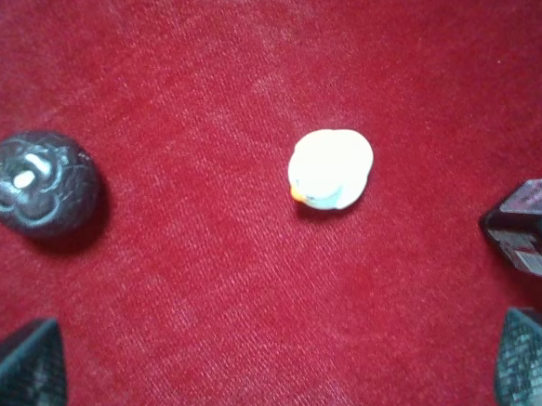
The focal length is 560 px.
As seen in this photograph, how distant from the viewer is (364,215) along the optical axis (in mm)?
341

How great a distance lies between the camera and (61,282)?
33.8 cm

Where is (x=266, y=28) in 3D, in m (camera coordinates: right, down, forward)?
(-0.003, -0.106, 0.344)

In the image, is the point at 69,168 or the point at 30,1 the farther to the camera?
the point at 30,1

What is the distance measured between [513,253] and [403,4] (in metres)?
0.16

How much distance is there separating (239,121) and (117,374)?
0.559 ft

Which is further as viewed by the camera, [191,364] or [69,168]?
[191,364]

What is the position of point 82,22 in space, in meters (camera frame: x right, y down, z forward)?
(-0.114, -0.109, 0.340)

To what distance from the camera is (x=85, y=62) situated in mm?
340

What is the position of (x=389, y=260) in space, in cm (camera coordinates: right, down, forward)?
(7.2, 3.5, 34.0)

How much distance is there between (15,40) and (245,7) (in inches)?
5.52

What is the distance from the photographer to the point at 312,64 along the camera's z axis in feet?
1.13

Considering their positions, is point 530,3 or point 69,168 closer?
point 69,168

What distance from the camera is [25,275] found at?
337 millimetres

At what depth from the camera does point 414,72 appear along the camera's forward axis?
345 millimetres

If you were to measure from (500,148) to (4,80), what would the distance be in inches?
11.87

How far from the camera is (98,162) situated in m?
0.34

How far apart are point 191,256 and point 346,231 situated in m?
0.10

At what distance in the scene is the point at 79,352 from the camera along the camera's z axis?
1.105 feet

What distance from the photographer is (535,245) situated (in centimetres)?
28.3

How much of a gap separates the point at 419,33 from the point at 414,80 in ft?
0.09
